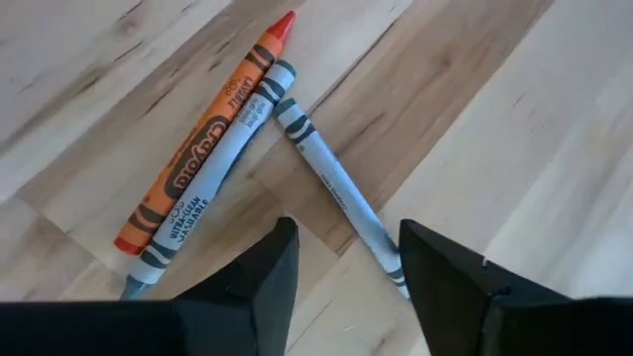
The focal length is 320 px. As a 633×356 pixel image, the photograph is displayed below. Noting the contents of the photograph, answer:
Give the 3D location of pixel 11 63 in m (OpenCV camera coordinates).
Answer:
(-0.092, -0.034, 0.094)

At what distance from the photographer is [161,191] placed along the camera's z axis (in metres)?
0.095

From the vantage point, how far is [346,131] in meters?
0.116

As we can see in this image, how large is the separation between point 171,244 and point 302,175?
0.046 meters

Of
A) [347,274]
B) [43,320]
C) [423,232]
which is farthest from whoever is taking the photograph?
[347,274]

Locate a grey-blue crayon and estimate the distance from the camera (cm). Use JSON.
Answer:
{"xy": [331, 188], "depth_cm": 10.9}

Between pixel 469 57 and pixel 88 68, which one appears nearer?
pixel 88 68

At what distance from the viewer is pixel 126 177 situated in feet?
0.326

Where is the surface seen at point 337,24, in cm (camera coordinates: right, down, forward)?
(0.6, -5.6, 11.7)

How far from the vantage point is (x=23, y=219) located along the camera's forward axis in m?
0.093

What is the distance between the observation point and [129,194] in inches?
3.91

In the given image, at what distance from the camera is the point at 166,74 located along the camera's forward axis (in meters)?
0.103

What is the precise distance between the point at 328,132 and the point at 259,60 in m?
0.033

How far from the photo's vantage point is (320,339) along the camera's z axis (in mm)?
110

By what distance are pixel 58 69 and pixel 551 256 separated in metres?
0.191

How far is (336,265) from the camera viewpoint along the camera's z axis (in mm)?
113

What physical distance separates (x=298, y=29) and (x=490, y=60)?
0.259ft

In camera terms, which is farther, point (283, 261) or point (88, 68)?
point (88, 68)
